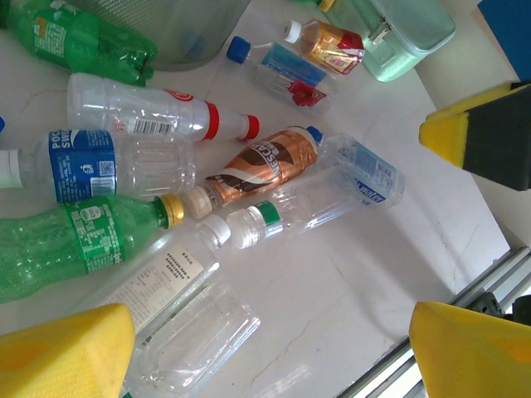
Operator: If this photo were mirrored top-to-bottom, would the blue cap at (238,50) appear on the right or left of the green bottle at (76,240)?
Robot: right
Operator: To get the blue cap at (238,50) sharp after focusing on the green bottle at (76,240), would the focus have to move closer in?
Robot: no
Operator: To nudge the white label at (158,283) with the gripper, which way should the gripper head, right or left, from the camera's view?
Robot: left
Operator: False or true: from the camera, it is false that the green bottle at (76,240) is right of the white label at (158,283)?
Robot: true
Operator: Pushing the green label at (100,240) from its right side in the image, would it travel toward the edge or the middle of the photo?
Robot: the edge
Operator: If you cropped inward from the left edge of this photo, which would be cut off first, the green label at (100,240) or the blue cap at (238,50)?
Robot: the green label
